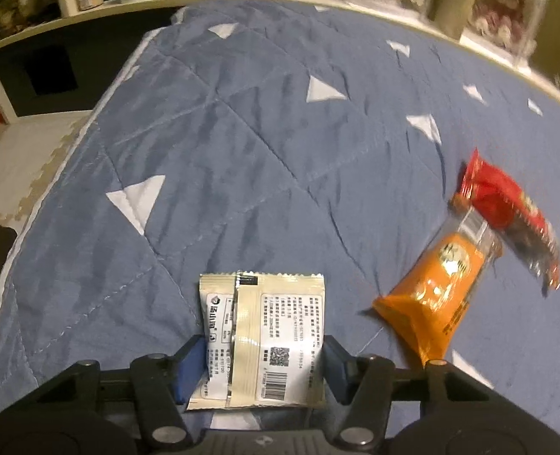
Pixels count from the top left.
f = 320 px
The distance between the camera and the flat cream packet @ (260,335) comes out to 0.127 metres.
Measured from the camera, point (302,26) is 0.336 metres away.
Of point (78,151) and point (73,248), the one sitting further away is point (78,151).
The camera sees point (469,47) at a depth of 0.401 metres.
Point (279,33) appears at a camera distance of 0.318 metres.
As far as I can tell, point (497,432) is 0.047 metres from the camera.
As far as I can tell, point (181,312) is 0.149 metres from the camera.
